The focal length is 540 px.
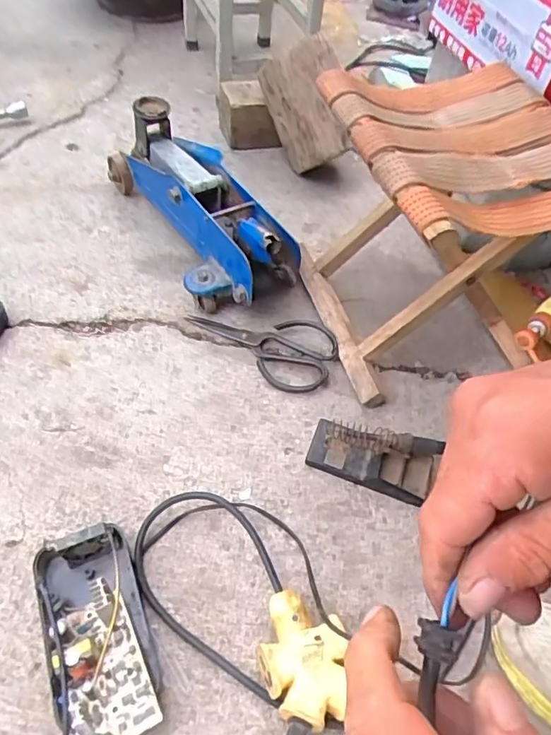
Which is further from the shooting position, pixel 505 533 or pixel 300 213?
pixel 300 213

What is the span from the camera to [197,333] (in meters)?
0.76

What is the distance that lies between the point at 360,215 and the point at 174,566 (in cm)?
66.3

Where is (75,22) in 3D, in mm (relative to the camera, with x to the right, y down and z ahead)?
(-439, -756, 1179)

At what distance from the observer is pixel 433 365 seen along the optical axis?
0.77 m

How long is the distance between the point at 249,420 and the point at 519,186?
0.41 metres

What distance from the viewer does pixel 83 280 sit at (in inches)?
31.40

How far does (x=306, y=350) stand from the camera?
2.439 ft

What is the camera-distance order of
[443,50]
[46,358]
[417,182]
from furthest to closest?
1. [443,50]
2. [46,358]
3. [417,182]

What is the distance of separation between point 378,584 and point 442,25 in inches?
34.36

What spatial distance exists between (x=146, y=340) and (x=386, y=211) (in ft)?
1.24

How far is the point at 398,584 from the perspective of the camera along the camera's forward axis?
0.57 metres

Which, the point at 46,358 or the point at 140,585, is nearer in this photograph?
the point at 140,585

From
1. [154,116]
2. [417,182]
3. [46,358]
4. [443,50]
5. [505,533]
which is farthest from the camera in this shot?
[443,50]

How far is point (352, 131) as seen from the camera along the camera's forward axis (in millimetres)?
599

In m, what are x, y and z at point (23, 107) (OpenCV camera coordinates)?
(-0.459, -0.473, 0.982)

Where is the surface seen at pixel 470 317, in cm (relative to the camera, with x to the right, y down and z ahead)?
(30.4, -7.8, 84.1)

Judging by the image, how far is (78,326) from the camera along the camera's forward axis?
2.460 ft

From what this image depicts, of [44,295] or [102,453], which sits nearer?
[102,453]

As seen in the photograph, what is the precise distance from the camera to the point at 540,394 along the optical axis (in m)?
0.19

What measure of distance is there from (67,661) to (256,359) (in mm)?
410

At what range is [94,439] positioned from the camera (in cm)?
64.7

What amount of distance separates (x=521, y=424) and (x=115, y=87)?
3.879ft
